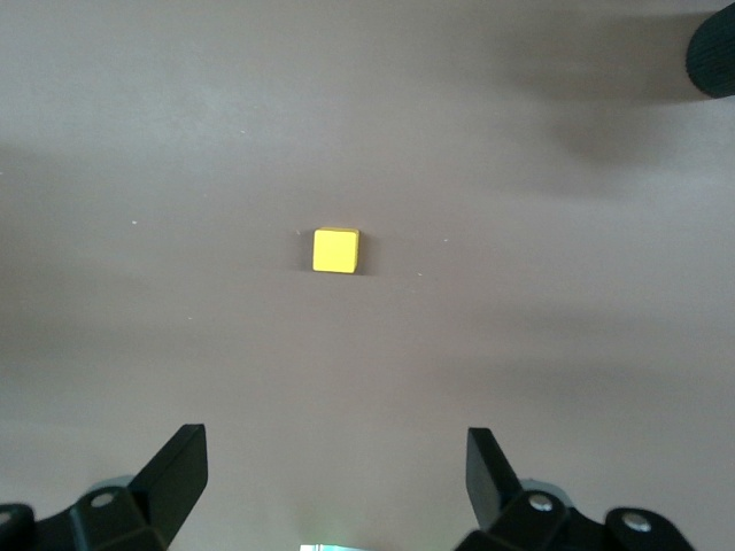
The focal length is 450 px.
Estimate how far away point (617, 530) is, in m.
0.094
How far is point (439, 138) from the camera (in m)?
0.548
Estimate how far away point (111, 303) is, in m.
0.611
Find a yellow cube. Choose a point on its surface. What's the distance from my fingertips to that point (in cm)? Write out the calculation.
Where the fingertips would meet: pixel (341, 439), depth: about 16.4 cm
Yellow cube: pixel (335, 243), depth: about 53.3 cm
Forward = object depth - fingertip depth = 53.3 - 16.4 = 36.9 cm
Right of the fingertips: about -3.0 cm
Down from the fingertips: about -10.0 cm
Distance = sqrt(forward^2 + right^2 + down^2) = sqrt(36.9^2 + (-3.0)^2 + (-10.0)^2) = 38.3 cm
